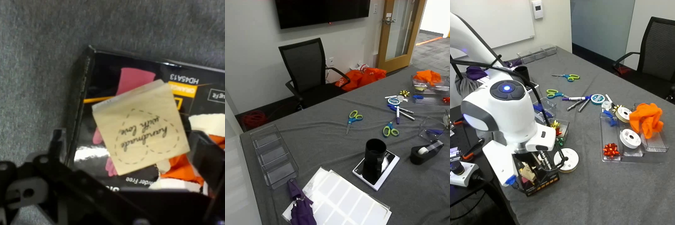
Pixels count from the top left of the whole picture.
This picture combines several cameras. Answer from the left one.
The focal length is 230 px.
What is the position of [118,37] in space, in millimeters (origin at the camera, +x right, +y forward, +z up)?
(6, 217, 70)

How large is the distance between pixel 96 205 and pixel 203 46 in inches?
7.79

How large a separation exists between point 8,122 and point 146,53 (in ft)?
0.51

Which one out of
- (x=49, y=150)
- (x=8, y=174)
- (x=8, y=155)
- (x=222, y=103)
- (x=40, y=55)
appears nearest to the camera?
(x=8, y=174)

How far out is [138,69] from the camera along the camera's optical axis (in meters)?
0.18

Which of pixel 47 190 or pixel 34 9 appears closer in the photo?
pixel 47 190

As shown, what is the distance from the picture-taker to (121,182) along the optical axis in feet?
0.65

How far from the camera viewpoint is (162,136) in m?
0.17

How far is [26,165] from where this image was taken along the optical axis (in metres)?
0.11

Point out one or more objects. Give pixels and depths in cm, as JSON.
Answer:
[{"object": "black glove box", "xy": [208, 106], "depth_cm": 18.8}]

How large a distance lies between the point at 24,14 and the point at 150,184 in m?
0.19

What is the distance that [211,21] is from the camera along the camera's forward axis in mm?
221

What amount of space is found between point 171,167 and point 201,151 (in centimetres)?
5.3

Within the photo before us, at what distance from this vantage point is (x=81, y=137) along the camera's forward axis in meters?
0.18

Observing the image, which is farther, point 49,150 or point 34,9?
point 34,9

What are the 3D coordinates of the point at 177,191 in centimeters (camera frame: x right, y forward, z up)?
(2.7, 10.0, -3.3)

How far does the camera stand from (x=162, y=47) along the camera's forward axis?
22.4 centimetres

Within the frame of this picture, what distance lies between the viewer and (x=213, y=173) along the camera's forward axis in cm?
13.7
